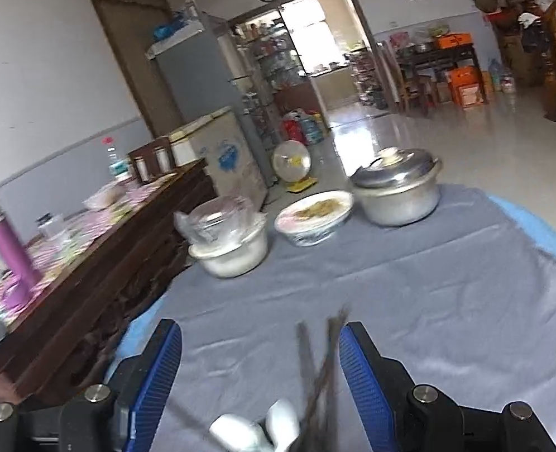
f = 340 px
> Is the camera closer to the spot at (378, 426) than to the spot at (176, 419)? Reply YES or NO.
YES
> In this picture, how far from the camera is the spot at (492, 221)? Answer in centimetres.
56.4 centimetres
> Depth of the spot at (159, 156) minus depth of the spot at (32, 355)? Answer in centimetres.
117.8 centimetres
> I'd like the distance from the camera to the spot at (48, 300). Answer in centimetres.
51.1 centimetres
> please estimate depth for the spot at (292, 191)
Answer in centimetres.
298.4 centimetres
